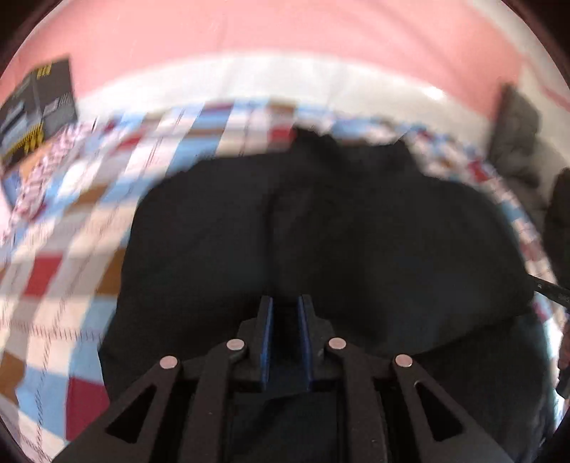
Pixel [188, 218] appears at a camera distance of 0.158 meters.
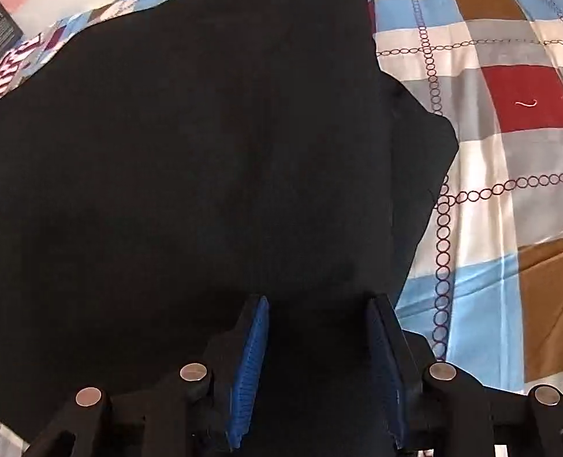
Pixel [289, 383] appears at a camera distance of 0.121 meters.
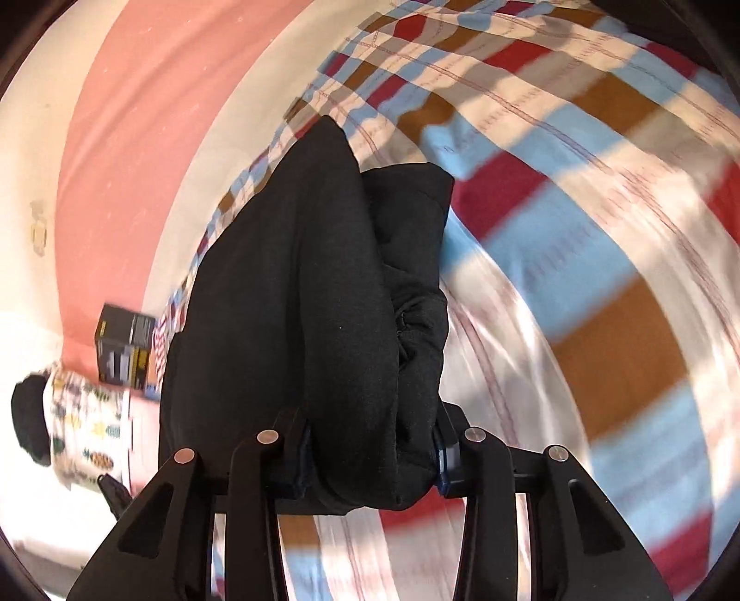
Pixel [372, 432] appears at a camera distance of 0.083 meters.
